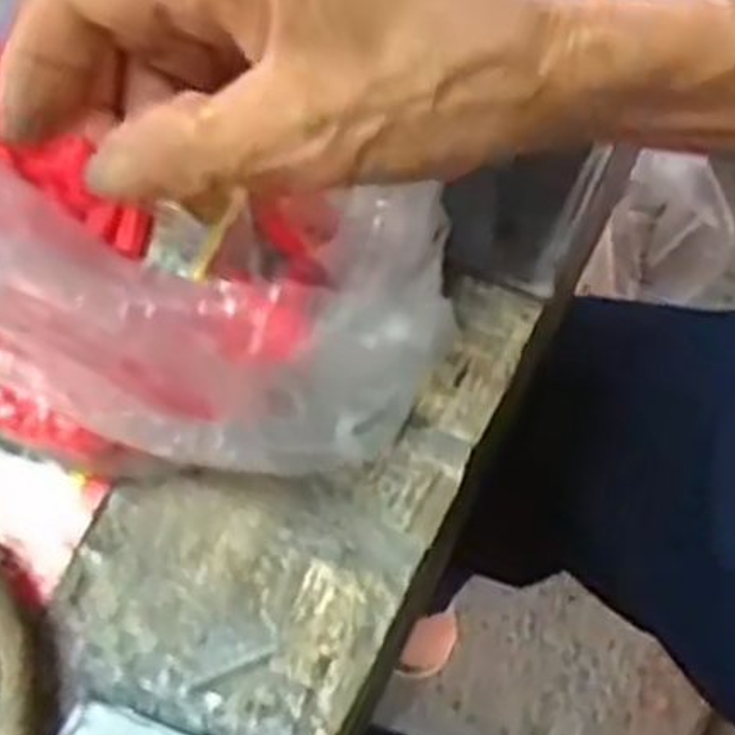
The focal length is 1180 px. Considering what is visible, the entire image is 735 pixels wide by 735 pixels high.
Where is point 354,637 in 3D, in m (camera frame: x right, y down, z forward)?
(-0.003, 0.068, 0.291)

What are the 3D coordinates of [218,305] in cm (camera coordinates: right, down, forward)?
(-3.3, -1.4, 26.7)

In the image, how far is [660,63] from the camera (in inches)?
9.89

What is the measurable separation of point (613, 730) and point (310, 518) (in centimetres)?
68.8

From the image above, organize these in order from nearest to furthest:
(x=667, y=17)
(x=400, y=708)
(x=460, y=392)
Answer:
1. (x=667, y=17)
2. (x=460, y=392)
3. (x=400, y=708)

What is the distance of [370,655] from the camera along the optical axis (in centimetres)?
29.1

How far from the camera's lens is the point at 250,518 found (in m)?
0.30

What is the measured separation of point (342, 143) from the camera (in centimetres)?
23.9

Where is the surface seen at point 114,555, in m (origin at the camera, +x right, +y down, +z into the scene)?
(-0.065, 0.049, 0.306)

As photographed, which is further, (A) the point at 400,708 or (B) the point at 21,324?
(A) the point at 400,708

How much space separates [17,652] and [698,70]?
0.675ft

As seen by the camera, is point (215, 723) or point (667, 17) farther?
point (215, 723)

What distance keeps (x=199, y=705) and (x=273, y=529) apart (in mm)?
47

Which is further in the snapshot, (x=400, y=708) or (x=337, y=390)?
(x=400, y=708)

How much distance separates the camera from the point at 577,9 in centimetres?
24.7

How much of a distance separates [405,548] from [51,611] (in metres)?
0.09

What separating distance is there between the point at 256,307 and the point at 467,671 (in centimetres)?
71.6

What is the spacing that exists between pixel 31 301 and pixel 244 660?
0.331 feet

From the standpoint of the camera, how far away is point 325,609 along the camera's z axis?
29.4cm

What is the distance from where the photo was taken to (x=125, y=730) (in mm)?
278

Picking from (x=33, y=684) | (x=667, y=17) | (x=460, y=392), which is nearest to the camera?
(x=667, y=17)

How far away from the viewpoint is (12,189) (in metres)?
0.27

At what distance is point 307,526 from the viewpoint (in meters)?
0.30
